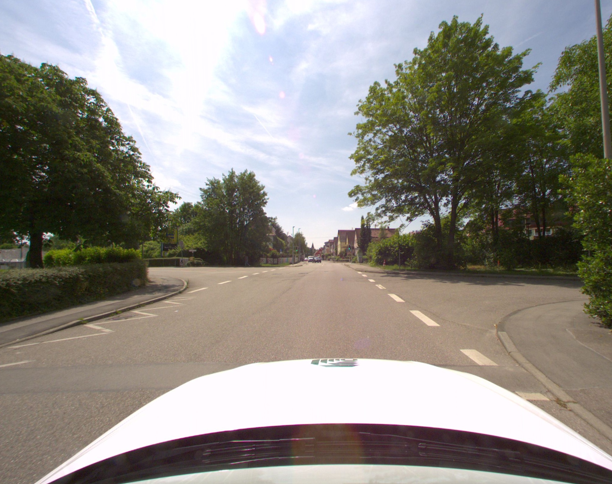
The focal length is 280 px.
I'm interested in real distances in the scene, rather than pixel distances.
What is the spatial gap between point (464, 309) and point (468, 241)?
61.4 feet

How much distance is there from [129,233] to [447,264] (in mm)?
18744

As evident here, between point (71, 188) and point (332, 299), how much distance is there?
399 inches

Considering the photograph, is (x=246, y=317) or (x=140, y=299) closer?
(x=246, y=317)

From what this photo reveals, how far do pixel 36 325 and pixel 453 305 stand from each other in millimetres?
10202

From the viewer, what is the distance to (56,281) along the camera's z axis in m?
8.35

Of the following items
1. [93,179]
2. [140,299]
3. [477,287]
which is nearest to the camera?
[140,299]

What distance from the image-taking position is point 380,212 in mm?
23736

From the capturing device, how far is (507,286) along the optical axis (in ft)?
36.9

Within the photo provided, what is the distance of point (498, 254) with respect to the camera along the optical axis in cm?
2288

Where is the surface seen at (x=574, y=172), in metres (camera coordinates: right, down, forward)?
(4.53, -1.15, 4.43)

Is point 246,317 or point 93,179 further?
point 93,179

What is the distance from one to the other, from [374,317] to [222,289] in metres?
8.40

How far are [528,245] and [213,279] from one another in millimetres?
24479

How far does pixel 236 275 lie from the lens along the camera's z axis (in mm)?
21025

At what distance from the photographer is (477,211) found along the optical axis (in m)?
24.1

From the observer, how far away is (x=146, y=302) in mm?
9575

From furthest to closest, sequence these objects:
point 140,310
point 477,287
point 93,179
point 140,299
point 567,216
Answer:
1. point 93,179
2. point 477,287
3. point 140,299
4. point 140,310
5. point 567,216

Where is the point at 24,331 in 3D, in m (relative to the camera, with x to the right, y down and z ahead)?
(-5.82, 1.85, 6.44)

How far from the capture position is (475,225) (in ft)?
85.3

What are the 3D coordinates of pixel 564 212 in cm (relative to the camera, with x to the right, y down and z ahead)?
(468, -53, 475)

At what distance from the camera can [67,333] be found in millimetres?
6290

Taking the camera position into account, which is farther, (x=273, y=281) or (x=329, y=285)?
(x=273, y=281)
